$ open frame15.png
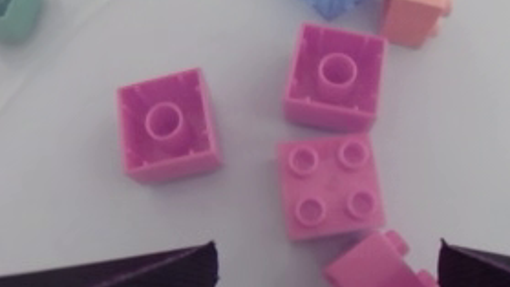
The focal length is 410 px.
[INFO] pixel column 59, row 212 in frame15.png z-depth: 153 mm
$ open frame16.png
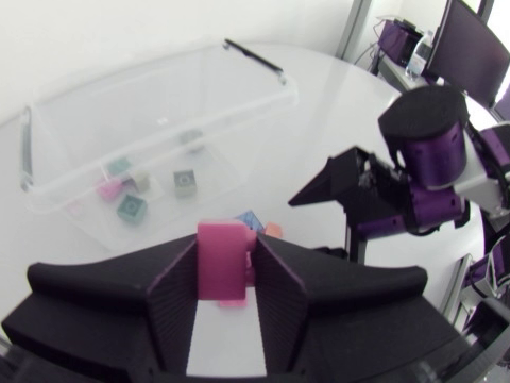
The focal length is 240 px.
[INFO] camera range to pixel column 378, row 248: 351 mm
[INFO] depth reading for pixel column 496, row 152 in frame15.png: 146 mm
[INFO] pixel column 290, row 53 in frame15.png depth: 164 mm
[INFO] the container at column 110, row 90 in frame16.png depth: 251 mm
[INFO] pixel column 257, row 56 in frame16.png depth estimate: 260 mm
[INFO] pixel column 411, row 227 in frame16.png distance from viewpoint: 181 mm
